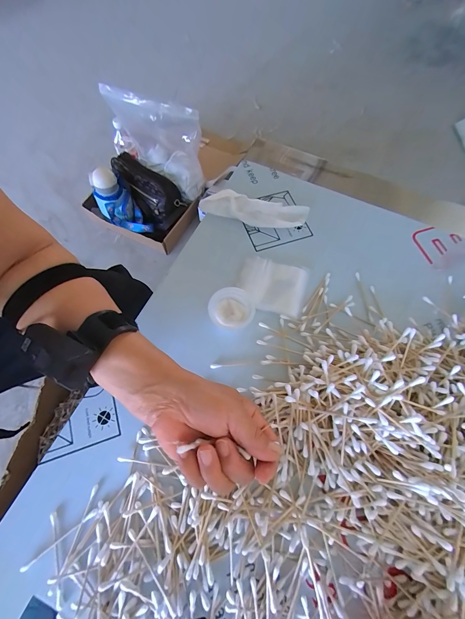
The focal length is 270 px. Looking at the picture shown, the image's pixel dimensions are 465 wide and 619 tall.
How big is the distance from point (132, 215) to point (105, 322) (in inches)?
29.06

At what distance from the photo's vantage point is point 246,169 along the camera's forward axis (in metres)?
0.45

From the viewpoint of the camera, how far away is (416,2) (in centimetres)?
171.4

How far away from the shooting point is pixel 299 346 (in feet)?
1.09

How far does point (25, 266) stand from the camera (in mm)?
261

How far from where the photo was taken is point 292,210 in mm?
397

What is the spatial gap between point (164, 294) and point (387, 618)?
57.5 centimetres

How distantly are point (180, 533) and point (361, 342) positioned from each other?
26.3 cm

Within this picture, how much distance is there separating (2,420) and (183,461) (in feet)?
2.49

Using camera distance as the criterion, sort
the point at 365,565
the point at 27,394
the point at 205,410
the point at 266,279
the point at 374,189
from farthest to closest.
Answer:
the point at 27,394, the point at 374,189, the point at 266,279, the point at 365,565, the point at 205,410

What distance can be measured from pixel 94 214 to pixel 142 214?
0.16m

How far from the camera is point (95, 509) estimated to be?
0.869ft

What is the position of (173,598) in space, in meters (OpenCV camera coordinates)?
(-0.050, 0.245, 0.231)

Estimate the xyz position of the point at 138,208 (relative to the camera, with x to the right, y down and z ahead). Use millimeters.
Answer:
(-306, -328, 886)

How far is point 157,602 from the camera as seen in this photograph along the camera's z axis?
0.751ft

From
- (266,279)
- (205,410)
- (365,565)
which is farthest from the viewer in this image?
(266,279)

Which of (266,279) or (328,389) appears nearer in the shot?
(328,389)

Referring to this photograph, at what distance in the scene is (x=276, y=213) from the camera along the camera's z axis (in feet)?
1.28

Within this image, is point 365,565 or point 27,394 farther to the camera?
point 27,394

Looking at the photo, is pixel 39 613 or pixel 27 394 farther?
pixel 27 394

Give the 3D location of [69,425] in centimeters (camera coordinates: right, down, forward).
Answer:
(-17.8, 12.7, 29.8)

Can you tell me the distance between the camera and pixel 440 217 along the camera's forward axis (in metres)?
0.47

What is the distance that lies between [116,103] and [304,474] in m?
0.98
